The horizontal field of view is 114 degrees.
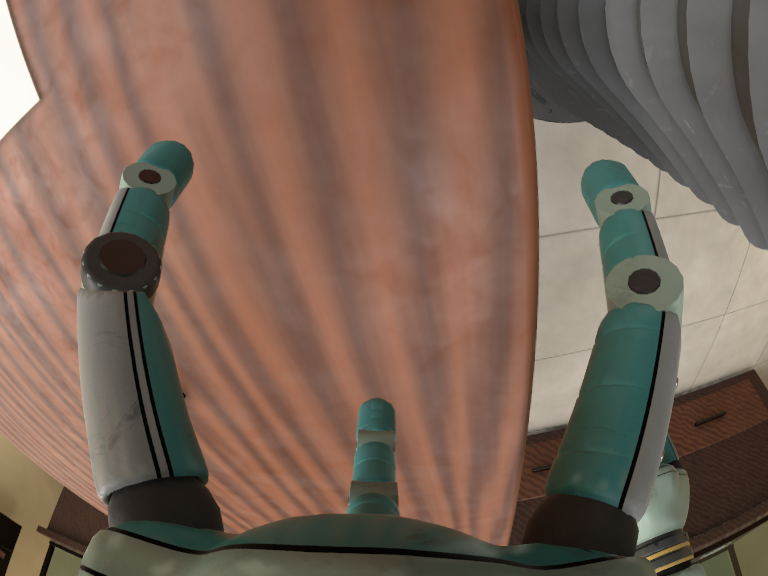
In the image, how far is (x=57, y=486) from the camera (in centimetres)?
253.6

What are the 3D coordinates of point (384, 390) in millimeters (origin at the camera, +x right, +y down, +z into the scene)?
(0, 89, 326)

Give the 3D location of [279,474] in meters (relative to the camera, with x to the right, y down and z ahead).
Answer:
(-0.134, 0.239, 0.444)

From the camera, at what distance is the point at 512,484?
45.8 cm

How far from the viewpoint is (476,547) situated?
0.098 ft

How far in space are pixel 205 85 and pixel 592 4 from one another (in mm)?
274

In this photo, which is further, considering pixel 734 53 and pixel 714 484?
pixel 714 484

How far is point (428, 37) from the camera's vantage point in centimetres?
16.3

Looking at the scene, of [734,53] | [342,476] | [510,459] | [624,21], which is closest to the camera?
[734,53]

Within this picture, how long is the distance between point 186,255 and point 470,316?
20.6 cm

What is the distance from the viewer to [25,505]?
2073mm

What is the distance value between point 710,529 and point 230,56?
2309 millimetres

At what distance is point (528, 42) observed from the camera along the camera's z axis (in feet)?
1.210

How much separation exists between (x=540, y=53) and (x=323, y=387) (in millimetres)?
412

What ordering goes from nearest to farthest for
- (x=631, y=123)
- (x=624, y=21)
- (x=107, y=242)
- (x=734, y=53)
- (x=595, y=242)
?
(x=107, y=242)
(x=734, y=53)
(x=624, y=21)
(x=631, y=123)
(x=595, y=242)

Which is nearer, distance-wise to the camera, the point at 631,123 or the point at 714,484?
the point at 631,123

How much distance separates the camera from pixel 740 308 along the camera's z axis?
1.378 metres

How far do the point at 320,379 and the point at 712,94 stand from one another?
34.0 cm

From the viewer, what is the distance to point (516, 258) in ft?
0.793

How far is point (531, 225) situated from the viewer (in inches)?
9.00

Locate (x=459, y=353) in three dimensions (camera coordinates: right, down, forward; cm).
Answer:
(5.9, 5.1, 29.6)

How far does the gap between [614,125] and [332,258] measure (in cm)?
38.8

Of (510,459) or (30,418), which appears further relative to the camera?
(30,418)
